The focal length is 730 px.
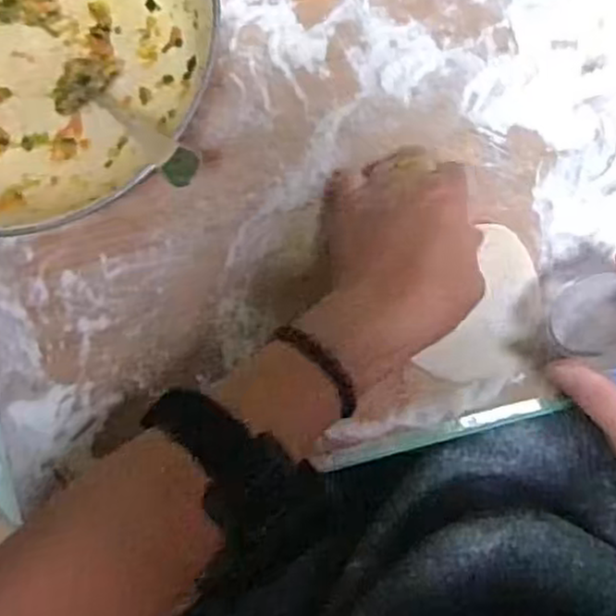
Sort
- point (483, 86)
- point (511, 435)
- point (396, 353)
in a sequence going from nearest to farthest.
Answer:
point (396, 353) < point (483, 86) < point (511, 435)

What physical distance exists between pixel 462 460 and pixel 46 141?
336 millimetres

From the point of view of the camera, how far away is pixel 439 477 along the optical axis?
498 mm

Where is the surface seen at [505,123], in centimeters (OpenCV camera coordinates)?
(11.8, -11.0, 41.5)

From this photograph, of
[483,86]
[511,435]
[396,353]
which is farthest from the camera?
[511,435]

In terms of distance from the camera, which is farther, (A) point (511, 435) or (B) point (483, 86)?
(A) point (511, 435)

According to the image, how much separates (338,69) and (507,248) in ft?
0.47

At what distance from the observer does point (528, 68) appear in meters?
0.41

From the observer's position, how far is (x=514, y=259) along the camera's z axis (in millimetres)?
412

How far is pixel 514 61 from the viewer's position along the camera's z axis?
411 mm

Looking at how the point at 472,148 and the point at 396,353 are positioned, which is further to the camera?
the point at 472,148

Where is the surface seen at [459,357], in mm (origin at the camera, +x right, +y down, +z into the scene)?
(89, 28, 420)

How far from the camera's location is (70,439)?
44.1cm

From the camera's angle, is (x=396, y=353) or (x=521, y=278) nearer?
(x=396, y=353)

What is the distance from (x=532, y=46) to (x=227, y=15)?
182 mm

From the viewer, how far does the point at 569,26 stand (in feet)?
1.34

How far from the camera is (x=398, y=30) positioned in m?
0.42

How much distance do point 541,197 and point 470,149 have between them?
51 millimetres

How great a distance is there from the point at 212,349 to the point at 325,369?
0.13 metres

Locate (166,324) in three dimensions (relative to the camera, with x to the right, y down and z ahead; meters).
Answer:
(-0.079, 0.008, 0.432)

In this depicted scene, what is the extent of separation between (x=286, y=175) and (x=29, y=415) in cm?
20.1

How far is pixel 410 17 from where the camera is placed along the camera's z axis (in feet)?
1.36

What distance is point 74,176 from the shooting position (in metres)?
0.43
